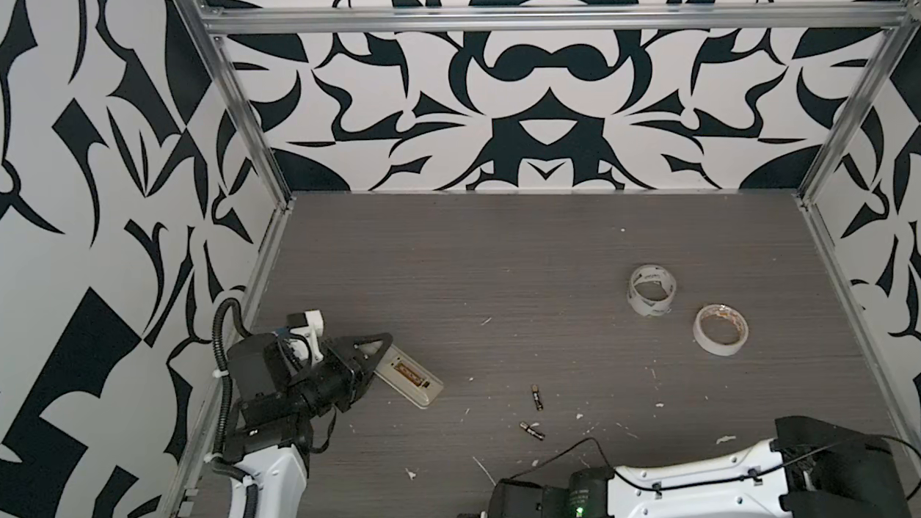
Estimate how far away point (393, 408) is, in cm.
77.0
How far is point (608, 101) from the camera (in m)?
1.095
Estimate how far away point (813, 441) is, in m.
0.459
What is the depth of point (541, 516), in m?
0.600
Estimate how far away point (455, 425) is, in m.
0.904
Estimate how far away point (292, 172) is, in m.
1.226
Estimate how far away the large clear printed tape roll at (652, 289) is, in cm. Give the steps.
Opposite edges: (633, 270), (671, 308)
Physical size ≈ 10.3 cm
Apparent size = √((671 - 633)² + (308 - 270)²) = 54 px
Focal length ≈ 560 px
Depth = focal length · physical size / apparent size = 560 · 10.3 / 54 = 106.8 cm
